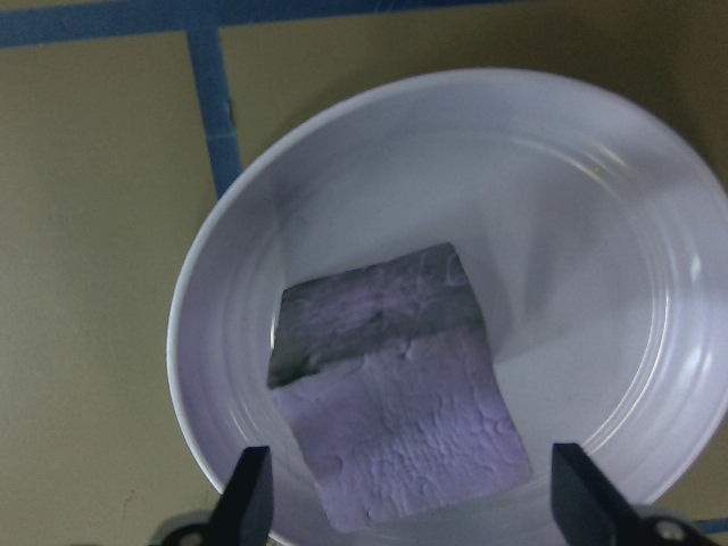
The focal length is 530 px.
For the purple block at 398,398 to end up at the lavender plate at 569,228, does it shift right or left?
Right.
With the gripper fingers opening to 0.9 in, is the purple block at 398,398 narrow enough to fit between them?
Nope.
Given the purple block at 398,398, is the lavender plate at 569,228 down or up from it in the picture?
Up.
